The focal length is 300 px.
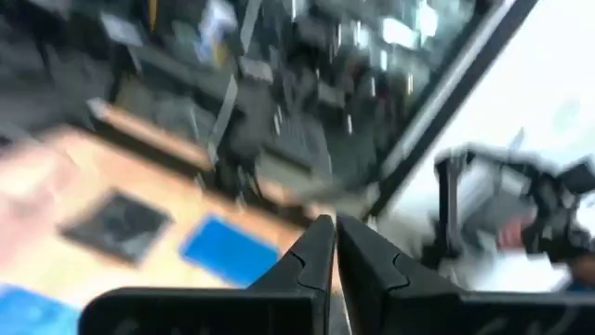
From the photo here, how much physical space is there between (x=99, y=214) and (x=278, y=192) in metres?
0.42

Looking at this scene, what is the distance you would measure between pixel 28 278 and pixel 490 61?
0.84m

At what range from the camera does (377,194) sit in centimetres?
76.0

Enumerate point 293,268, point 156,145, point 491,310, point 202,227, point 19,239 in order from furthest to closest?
1. point 156,145
2. point 202,227
3. point 19,239
4. point 293,268
5. point 491,310

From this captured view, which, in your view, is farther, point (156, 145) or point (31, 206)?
point (156, 145)

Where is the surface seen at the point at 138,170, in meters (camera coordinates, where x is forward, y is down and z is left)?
(0.636, -0.001, 0.342)

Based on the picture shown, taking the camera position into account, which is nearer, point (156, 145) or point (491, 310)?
point (491, 310)

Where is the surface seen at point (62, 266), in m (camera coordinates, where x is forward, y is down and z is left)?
(0.391, 0.125, 0.312)

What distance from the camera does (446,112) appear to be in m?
0.66

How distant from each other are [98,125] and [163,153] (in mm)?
155

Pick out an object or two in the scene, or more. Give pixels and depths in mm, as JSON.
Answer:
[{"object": "grey case", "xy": [116, 221], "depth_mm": 491}]

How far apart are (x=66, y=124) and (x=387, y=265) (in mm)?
788

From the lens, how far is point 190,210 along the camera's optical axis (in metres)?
0.61

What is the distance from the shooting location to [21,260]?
1.224ft

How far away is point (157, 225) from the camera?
1.742ft

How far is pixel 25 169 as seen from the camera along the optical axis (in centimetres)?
49.2

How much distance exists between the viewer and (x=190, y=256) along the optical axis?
0.51 m

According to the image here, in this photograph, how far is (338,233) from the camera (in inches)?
3.62
